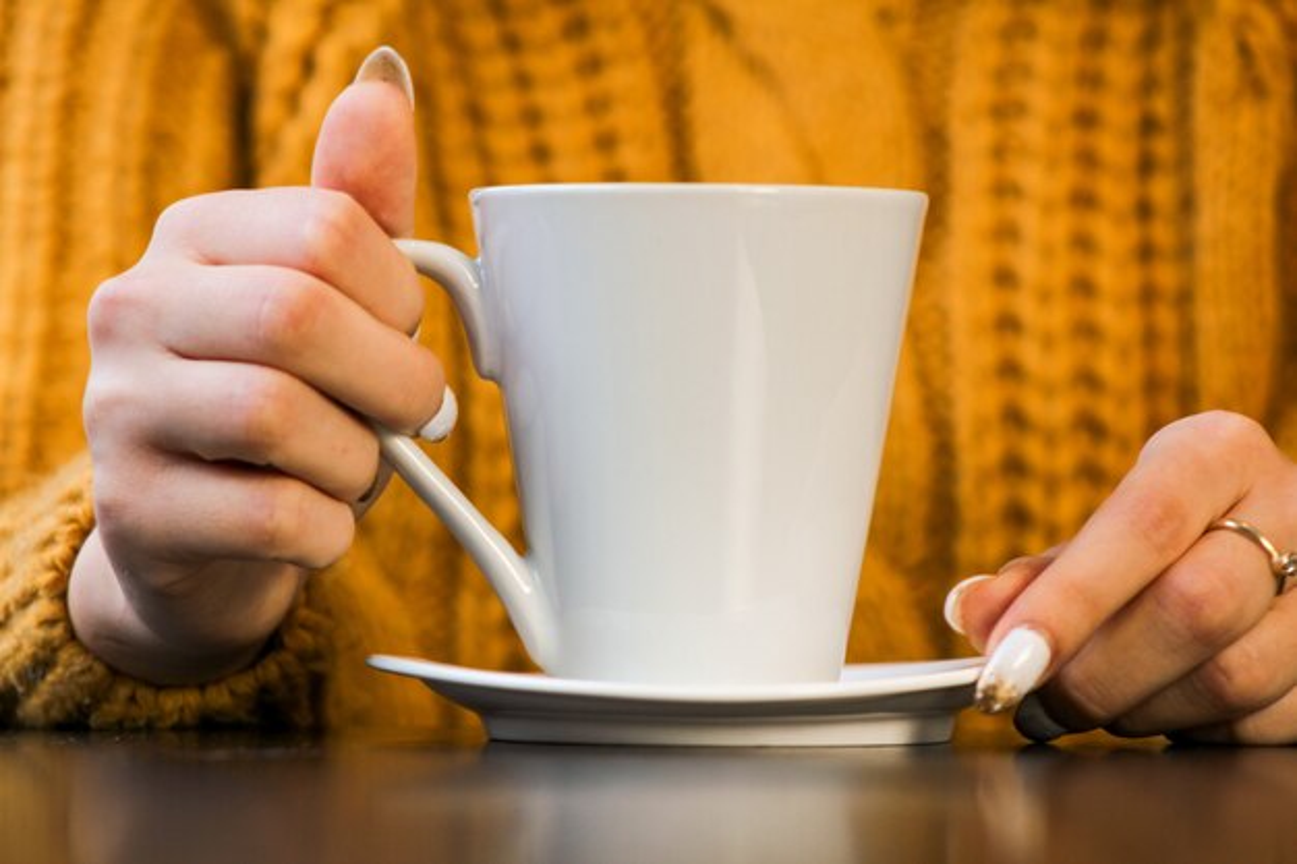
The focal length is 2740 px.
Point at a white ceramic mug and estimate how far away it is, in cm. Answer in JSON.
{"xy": [680, 417], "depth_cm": 58.2}
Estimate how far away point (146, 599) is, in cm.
68.8
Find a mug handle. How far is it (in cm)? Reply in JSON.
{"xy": [434, 477], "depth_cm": 61.2}
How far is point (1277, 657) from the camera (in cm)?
65.7
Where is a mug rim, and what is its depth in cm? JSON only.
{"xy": [697, 187], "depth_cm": 57.0}
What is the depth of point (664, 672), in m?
0.60
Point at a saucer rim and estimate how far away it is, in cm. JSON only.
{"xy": [701, 693], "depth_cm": 56.2}
